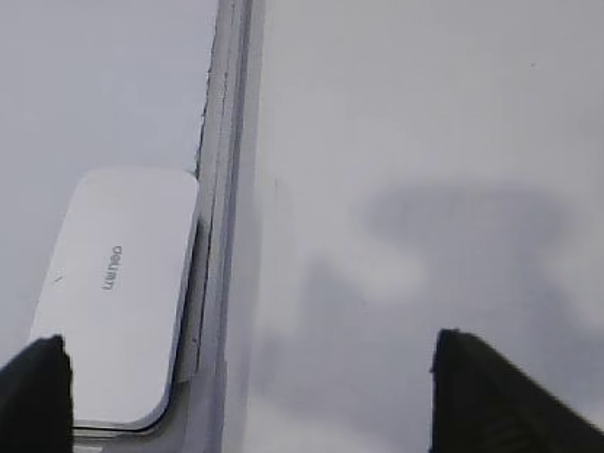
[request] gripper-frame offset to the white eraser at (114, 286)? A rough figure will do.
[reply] Left: 6 cm, down: 8 cm, forward: 18 cm.
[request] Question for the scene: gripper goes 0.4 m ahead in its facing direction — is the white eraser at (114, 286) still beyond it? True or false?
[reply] False.
